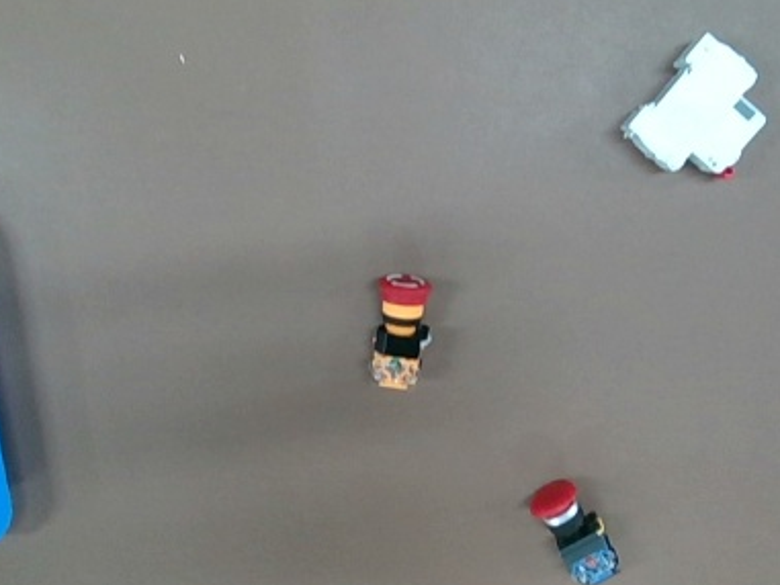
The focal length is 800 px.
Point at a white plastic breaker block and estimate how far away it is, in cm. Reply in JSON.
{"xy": [699, 107], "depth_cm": 50.2}
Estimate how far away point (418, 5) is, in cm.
52.7
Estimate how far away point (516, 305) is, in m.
0.575
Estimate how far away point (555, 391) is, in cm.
58.9
